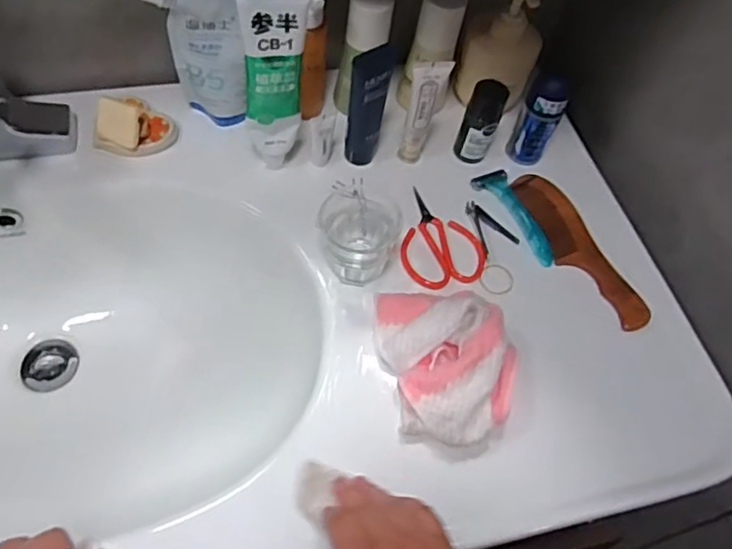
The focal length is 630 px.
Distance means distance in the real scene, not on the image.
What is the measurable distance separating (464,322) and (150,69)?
0.433 meters

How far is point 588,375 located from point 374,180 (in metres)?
0.271

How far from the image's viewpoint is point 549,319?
591 millimetres

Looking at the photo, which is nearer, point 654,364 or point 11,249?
point 654,364

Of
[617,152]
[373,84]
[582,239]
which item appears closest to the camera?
[373,84]

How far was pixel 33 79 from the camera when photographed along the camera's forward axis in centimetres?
63.2

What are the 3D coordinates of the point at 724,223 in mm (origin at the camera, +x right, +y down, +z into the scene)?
(330, -49, 599)

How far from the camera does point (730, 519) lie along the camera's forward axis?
0.657 metres

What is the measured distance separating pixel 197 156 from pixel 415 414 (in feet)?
1.127

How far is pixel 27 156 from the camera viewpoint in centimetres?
60.0

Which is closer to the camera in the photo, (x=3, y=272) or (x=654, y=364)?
(x=654, y=364)

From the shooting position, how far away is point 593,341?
584mm

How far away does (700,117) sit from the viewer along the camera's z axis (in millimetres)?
600

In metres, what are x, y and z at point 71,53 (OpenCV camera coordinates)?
(-0.310, -0.233, 0.633)

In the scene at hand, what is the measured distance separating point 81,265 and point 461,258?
0.399 meters

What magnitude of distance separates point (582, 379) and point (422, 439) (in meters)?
0.163

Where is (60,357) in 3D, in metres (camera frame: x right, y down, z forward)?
(-0.341, 0.091, 0.696)

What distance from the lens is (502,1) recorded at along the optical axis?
0.619m

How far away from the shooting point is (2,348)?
0.667 meters

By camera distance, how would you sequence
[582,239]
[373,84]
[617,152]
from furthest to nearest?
1. [617,152]
2. [582,239]
3. [373,84]

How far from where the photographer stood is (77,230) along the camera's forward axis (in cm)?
64.6

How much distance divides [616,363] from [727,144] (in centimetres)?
22.3
